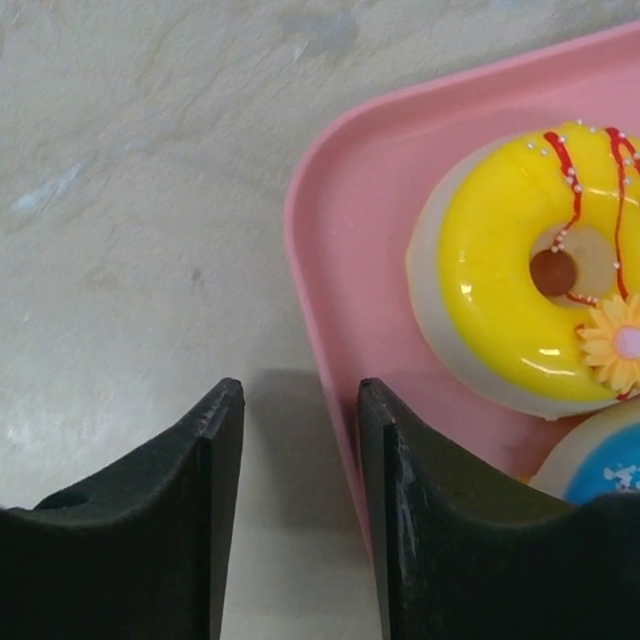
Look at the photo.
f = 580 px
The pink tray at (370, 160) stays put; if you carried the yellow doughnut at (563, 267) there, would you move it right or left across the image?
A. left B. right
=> A
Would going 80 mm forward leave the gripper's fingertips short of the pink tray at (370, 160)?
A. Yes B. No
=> B
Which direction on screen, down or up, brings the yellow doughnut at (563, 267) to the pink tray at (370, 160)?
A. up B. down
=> A
